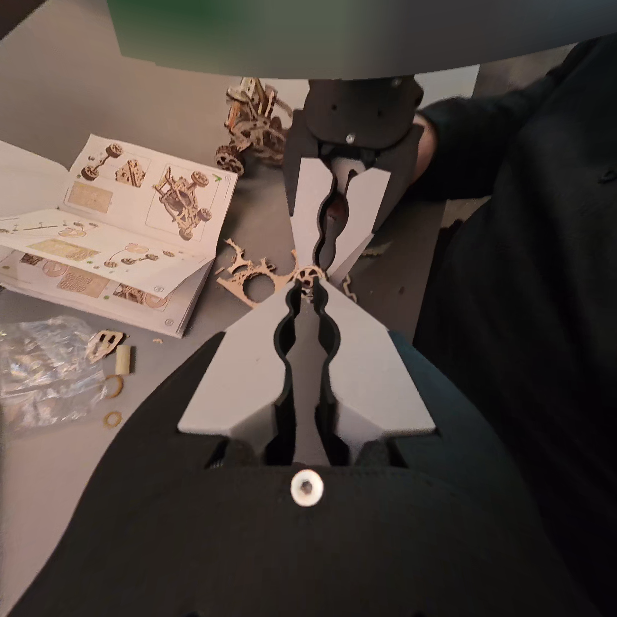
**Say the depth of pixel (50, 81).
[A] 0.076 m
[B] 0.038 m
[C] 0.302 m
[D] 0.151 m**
[C] 0.302 m

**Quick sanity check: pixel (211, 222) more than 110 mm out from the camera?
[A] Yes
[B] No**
[A] Yes

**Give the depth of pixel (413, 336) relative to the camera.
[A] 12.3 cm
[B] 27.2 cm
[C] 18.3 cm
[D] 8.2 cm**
[B] 27.2 cm

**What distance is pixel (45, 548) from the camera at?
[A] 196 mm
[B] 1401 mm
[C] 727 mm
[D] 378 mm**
[A] 196 mm

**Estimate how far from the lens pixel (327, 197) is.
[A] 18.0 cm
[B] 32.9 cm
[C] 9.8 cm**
[A] 18.0 cm

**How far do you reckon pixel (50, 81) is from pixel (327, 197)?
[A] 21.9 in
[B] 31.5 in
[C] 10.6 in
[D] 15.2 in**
[D] 15.2 in

